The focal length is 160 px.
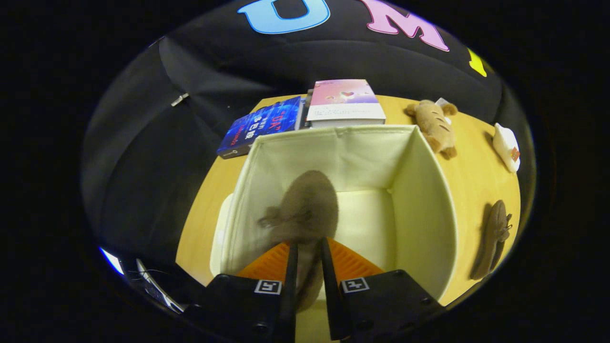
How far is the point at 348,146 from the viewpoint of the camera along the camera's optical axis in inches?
7.08

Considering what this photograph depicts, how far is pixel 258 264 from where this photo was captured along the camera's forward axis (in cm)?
9.1

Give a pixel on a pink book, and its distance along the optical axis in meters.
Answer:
[345, 100], 0.315 meters

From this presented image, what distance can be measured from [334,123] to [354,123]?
4.0cm

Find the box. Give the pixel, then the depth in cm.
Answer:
(419, 190), 14.5 cm

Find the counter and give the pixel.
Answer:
[472,176]

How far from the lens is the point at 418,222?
0.142 meters

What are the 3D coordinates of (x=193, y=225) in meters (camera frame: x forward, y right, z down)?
(0.325, -0.318, 0.151)

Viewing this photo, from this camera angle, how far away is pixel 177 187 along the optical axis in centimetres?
56.6

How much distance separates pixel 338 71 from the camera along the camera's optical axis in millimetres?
469

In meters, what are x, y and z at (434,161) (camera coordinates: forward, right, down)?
(0.111, 0.117, -0.017)

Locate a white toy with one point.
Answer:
[506,145]

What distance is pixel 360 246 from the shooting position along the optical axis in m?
0.223

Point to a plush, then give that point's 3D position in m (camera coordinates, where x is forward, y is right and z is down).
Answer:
(433, 126), at (0.266, 0.300, -0.141)

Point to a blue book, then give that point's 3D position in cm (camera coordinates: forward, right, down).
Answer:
[259, 126], at (37.8, -13.0, -15.5)

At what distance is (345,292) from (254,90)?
2.793 ft

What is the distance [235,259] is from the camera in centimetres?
9.9

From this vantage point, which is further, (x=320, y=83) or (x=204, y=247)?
(x=320, y=83)

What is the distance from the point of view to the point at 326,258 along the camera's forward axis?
0.334 feet

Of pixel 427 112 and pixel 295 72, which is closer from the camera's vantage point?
pixel 427 112

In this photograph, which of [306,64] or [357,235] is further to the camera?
[306,64]

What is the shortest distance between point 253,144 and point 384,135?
147 millimetres

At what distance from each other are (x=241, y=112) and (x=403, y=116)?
31.34 inches
